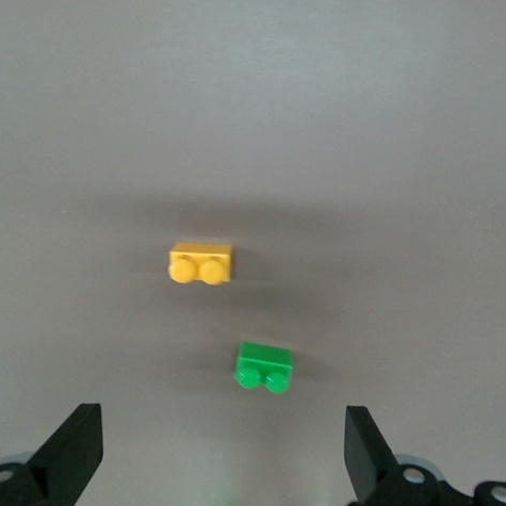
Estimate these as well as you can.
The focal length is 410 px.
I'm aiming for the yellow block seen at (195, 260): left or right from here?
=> left
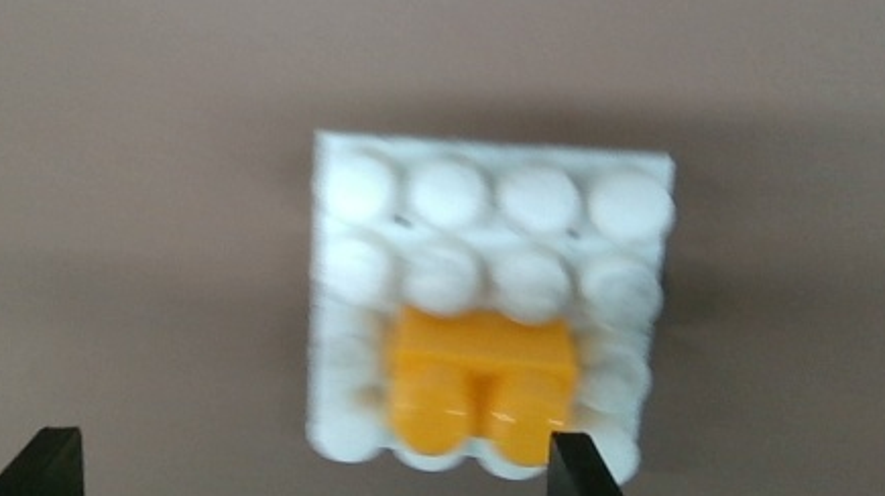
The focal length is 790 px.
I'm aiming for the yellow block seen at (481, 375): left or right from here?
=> right
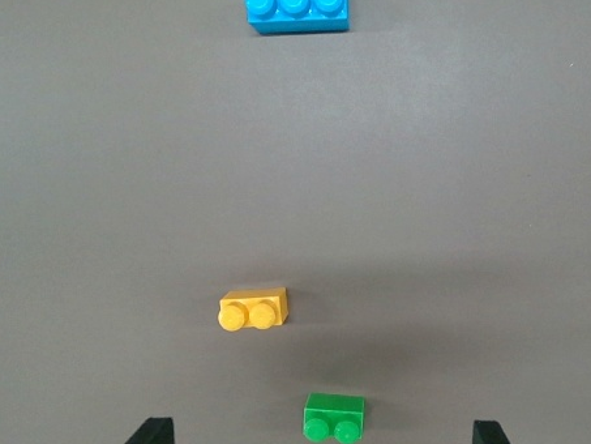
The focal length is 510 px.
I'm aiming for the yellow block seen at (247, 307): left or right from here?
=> left
